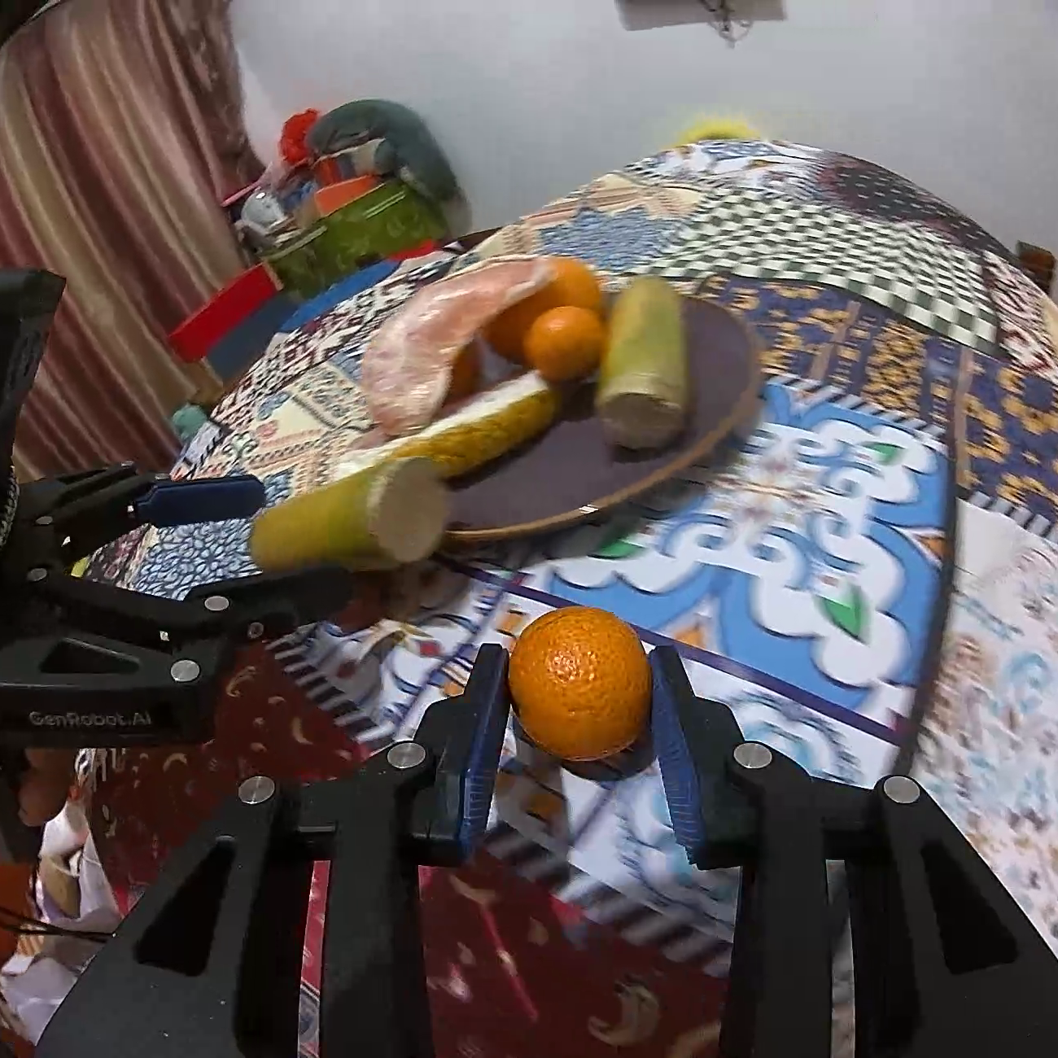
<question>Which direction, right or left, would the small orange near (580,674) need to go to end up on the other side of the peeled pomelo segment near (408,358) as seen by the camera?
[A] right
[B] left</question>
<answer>B</answer>
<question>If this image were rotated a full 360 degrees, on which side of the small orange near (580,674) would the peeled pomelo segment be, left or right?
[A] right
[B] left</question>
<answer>B</answer>
